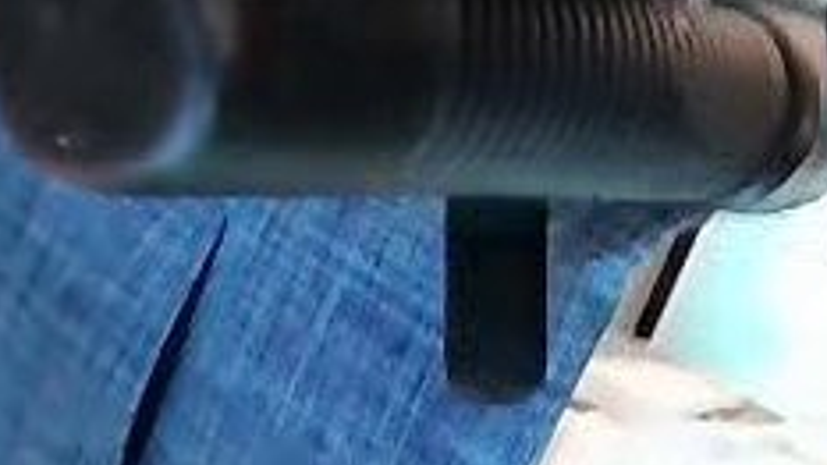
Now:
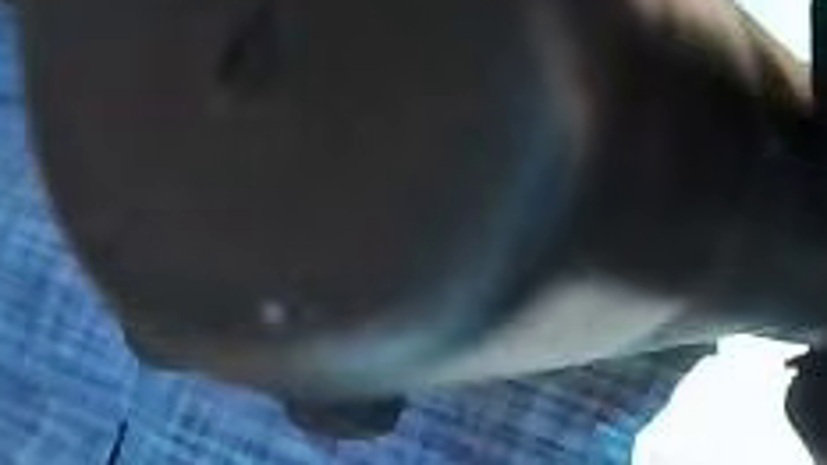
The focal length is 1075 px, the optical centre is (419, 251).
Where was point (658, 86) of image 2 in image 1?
on the gripper
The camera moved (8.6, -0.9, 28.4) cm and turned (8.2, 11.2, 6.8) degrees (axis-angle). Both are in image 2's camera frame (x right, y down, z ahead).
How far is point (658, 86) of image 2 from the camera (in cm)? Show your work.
In image 1: it moves with the camera, so can't triangulate
Estimated depth ≈ 5.8 cm
